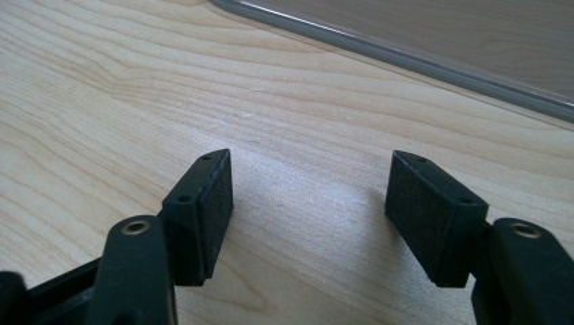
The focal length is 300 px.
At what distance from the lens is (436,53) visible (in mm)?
143

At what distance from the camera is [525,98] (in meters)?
0.129

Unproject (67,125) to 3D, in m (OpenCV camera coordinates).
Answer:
(-0.093, -0.016, 0.124)

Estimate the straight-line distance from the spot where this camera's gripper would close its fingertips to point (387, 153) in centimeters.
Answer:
3.3

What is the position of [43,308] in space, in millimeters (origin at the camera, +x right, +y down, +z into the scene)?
(-47, 28, 57)

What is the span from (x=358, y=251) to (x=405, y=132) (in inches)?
2.16

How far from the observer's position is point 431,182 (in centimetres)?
7.3

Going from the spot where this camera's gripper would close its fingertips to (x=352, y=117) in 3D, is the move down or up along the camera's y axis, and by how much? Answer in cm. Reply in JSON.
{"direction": "up", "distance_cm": 2.6}

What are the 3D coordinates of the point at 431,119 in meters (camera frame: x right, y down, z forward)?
(0.062, -0.018, 0.125)

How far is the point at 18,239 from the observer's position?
0.330ft

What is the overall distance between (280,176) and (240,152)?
2.0 cm

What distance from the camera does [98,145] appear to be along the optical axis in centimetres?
11.9

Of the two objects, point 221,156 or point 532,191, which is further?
point 532,191

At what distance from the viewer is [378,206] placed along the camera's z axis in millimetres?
106

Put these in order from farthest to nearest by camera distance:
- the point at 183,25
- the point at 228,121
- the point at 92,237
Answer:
the point at 183,25, the point at 228,121, the point at 92,237

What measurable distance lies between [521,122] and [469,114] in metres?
0.022

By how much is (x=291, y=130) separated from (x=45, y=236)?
96mm

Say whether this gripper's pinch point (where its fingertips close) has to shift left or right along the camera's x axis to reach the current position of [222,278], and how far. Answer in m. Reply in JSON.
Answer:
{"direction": "left", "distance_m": 0.029}

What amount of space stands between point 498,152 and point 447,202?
0.072 metres

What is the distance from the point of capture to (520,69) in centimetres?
13.8

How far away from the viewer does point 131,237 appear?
0.185 feet

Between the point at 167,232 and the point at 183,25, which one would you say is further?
the point at 183,25

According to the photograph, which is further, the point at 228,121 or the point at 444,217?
the point at 228,121

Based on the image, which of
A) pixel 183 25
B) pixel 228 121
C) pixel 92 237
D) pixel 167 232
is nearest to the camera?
pixel 167 232

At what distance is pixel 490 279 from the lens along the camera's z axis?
61mm

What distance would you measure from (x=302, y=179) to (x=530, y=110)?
10.6 cm

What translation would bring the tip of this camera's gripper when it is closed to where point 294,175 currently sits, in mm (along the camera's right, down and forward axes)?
(-6, -2, 0)
